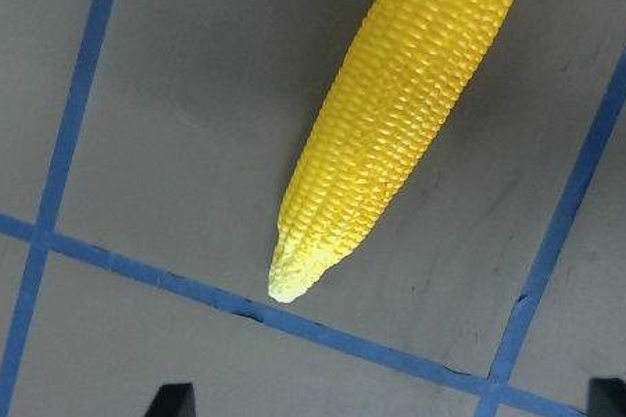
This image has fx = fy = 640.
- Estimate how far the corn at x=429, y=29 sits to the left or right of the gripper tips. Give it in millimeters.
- From here, 24 mm to the right.
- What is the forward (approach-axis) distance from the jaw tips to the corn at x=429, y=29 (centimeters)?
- About 9.8 cm along the axis.
